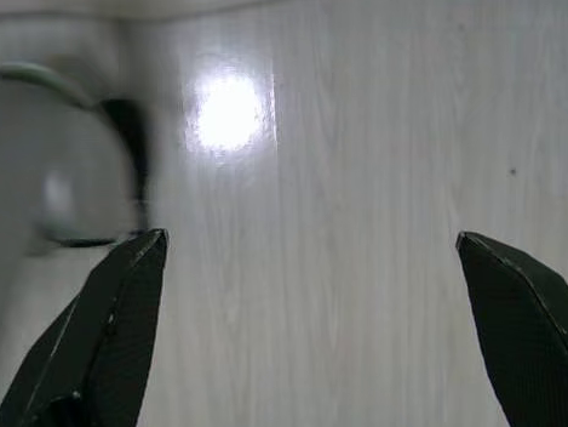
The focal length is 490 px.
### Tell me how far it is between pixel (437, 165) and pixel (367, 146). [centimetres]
~9.9 centimetres

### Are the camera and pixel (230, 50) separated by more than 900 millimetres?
no

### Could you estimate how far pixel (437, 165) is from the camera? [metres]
~0.647 metres

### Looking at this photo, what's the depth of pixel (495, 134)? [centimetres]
~64.6 centimetres

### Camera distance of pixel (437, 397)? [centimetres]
~74.9 centimetres

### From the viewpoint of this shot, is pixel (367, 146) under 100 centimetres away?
yes

